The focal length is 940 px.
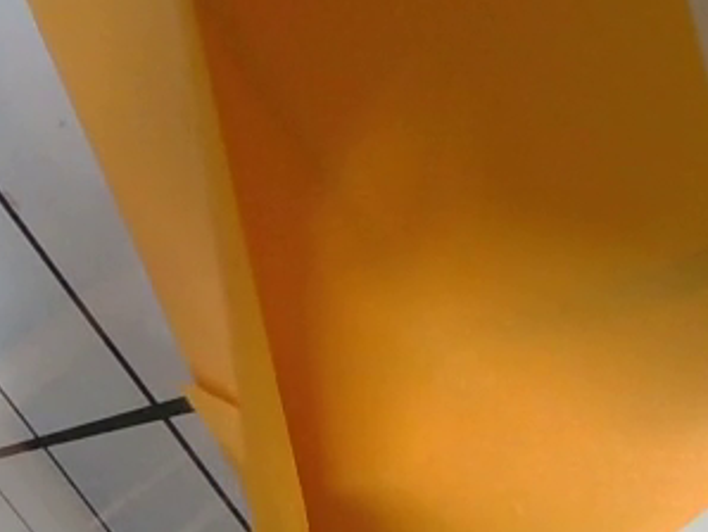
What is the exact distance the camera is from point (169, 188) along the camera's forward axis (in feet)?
0.48

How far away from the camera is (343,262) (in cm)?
11.2

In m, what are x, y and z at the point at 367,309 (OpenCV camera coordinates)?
(0.001, 0.005, 0.114)

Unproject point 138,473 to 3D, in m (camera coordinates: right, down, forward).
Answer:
(-0.056, 0.054, 0.239)

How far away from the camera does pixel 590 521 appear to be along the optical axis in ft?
0.38

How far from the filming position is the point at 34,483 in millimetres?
323

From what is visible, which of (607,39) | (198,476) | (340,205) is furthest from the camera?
(198,476)

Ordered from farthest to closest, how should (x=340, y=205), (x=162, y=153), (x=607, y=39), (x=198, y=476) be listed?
(x=198, y=476), (x=162, y=153), (x=340, y=205), (x=607, y=39)

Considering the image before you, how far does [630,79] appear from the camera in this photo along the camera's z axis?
8.5 centimetres

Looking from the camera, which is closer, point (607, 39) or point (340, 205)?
point (607, 39)

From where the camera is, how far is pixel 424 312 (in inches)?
4.33

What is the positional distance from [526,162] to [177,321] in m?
0.10

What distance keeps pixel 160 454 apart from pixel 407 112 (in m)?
0.15

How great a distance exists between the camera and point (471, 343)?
0.358 ft

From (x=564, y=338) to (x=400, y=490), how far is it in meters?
0.03

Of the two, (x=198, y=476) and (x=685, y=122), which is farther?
(x=198, y=476)

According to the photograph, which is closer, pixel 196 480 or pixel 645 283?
pixel 645 283

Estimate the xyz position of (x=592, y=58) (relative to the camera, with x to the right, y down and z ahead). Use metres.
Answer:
(0.021, -0.018, 0.085)

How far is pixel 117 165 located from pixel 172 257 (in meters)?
0.02

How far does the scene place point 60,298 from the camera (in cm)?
20.6

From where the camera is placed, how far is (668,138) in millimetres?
87

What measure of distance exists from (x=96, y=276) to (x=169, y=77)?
70 millimetres
